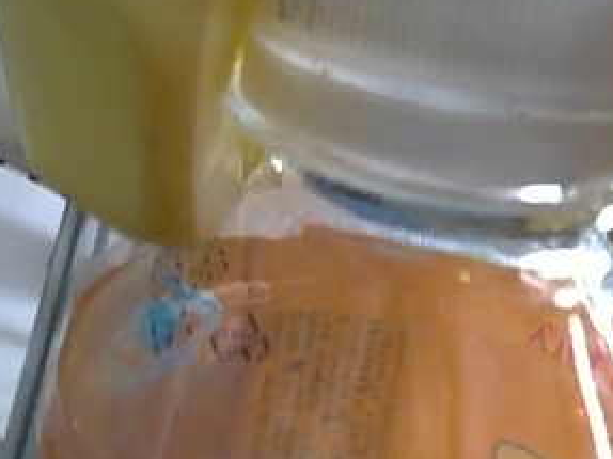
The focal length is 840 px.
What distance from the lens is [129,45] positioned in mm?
53

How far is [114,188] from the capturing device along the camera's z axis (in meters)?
0.06

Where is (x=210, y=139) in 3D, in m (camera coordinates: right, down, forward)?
(-0.006, -0.006, 0.056)

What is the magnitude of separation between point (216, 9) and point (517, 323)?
0.03m

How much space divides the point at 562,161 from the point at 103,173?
1.28 inches

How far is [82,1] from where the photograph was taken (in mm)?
55

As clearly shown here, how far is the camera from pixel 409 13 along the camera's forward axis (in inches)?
1.94

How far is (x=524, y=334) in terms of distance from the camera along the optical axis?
6.2cm

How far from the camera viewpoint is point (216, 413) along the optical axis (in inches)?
2.41

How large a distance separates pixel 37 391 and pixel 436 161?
1.671 ft

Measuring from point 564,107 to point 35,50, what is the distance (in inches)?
1.48

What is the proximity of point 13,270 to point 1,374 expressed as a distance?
0.09 metres

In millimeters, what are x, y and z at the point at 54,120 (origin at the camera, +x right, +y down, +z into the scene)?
(-19, -8, 64)

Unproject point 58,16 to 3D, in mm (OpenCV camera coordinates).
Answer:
(-17, -15, 58)

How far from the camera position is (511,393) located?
6.0 centimetres

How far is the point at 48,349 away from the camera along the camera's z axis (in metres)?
0.55

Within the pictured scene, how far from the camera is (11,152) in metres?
0.71
